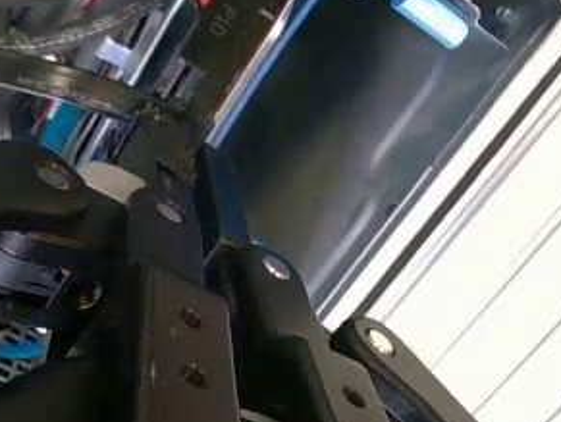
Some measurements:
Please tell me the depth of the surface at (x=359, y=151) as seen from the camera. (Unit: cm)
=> 23 centimeters.
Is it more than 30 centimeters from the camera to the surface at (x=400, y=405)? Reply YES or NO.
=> NO.
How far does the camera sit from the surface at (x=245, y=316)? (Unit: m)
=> 0.11 meters.
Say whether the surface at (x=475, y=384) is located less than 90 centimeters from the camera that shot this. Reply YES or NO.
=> YES.
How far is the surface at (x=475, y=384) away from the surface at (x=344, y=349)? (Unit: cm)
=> 32 centimeters.
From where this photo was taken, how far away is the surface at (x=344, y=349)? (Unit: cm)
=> 12 centimeters.
